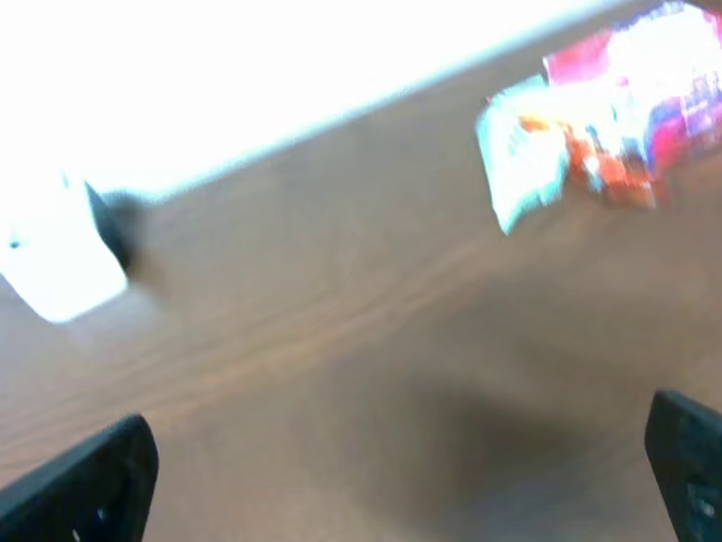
So how far is the spot at (x=581, y=387) from the spot at (x=444, y=127) in cm?
31.9 cm.
Based on this photo, what's the distance between the spot at (x=343, y=207) and the spot at (x=134, y=319) in cm?
21.0 cm.
Estimate the distance from the camera to the spot at (x=581, y=387). Use cm.
26.8 cm.
Which of the spot at (x=100, y=169) and the spot at (x=343, y=207) is at the front, depth-wise?
The spot at (x=343, y=207).
